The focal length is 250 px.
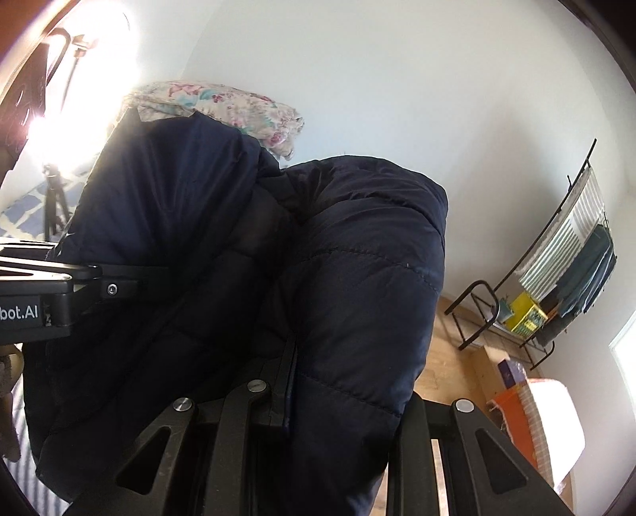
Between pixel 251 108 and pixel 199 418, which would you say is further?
pixel 251 108

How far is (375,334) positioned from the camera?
3.29 inches

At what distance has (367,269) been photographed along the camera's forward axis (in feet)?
0.316

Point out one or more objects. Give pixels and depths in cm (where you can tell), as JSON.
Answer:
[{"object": "wooden floor", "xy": [449, 369], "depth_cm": 110.2}, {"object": "clothes rack", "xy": [572, 270]}, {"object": "jacket", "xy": [357, 278], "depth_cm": 9.6}]

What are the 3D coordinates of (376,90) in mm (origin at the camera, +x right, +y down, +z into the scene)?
(263, -913, 926)

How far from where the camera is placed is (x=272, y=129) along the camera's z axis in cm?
64.2

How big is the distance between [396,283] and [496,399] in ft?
4.814

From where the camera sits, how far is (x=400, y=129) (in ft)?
3.485

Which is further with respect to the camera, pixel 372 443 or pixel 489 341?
pixel 489 341

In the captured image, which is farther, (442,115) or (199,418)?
(442,115)

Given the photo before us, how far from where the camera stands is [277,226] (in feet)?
0.501

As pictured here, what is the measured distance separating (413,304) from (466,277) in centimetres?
196.1

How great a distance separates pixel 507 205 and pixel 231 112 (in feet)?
5.665

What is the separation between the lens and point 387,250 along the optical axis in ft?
0.328

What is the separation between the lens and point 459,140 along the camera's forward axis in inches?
42.21

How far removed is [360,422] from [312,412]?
0.018m

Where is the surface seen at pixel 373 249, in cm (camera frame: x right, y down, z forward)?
(2.1, -1.1, 10.1)

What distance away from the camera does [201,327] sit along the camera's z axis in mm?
118
